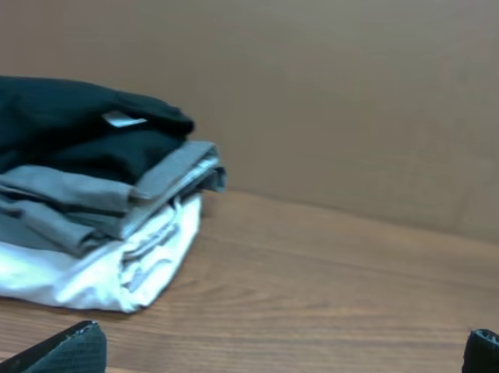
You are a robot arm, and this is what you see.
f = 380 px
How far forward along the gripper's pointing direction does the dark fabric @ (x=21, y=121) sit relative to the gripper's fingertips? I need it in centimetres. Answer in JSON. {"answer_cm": 23.2}
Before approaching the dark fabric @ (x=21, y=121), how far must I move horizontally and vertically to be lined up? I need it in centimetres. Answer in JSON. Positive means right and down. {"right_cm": -21.6, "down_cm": -0.3}
